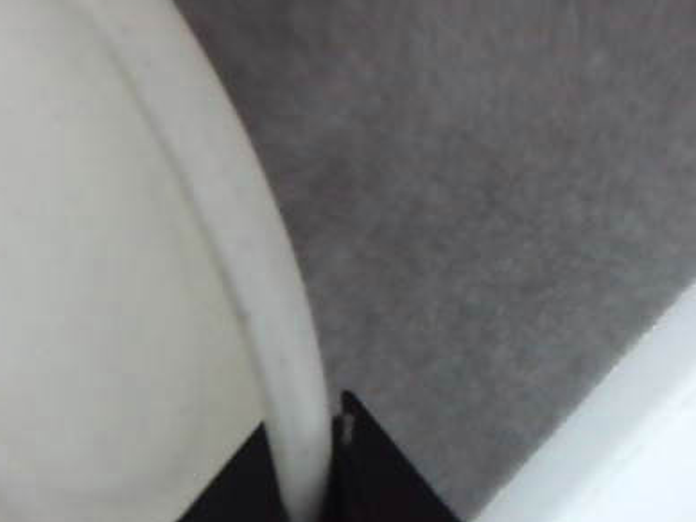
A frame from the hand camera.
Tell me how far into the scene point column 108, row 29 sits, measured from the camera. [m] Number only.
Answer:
0.077
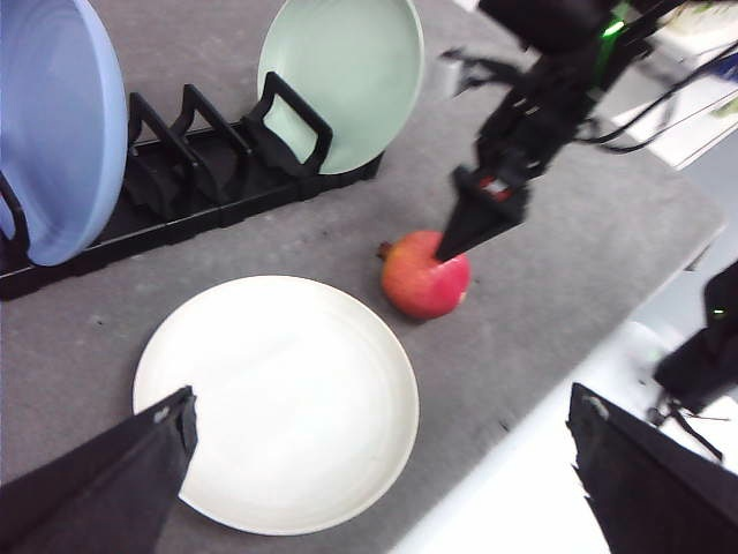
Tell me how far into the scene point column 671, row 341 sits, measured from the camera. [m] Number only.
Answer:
0.587
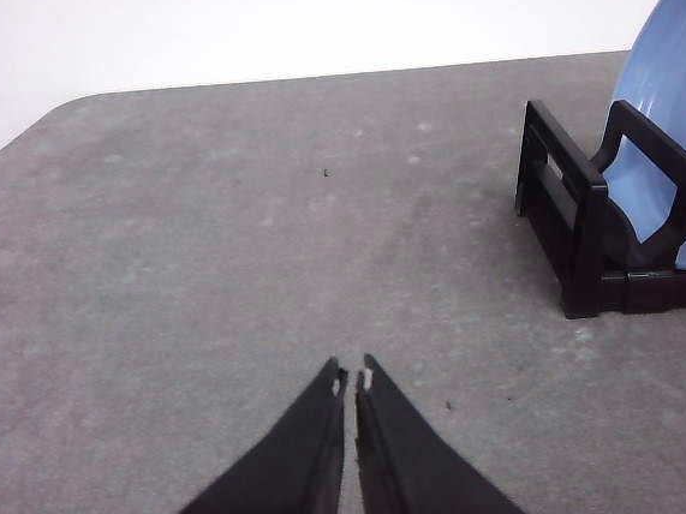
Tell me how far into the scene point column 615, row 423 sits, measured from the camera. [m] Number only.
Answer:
0.238
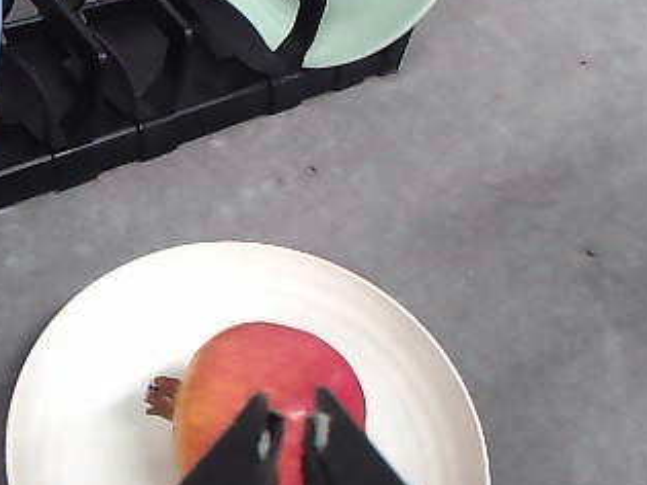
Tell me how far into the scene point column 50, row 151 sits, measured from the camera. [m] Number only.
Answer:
0.475
